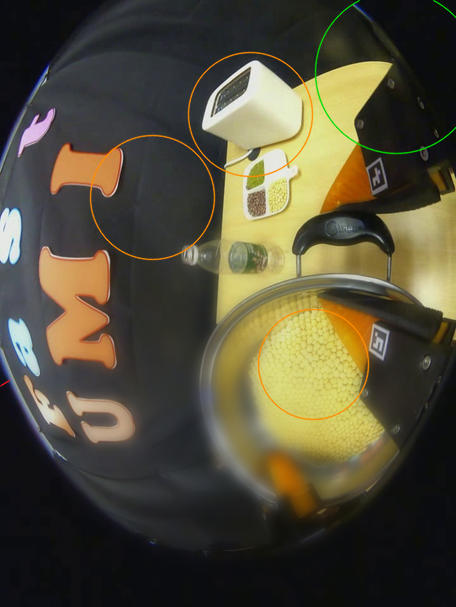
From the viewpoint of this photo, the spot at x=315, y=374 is 17.8 centimetres away.
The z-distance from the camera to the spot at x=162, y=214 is 55.7 centimetres.
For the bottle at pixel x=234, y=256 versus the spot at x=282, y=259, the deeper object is the spot at x=282, y=259.
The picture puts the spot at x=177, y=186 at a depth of 56.0 centimetres.
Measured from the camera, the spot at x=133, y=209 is 50.0 centimetres away.
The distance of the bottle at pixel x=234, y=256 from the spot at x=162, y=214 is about 37.1 centimetres.
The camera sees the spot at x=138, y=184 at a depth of 48.6 centimetres.
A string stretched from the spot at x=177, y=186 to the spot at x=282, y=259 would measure 43.8 centimetres.
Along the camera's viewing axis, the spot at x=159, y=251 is 58.1 centimetres out.
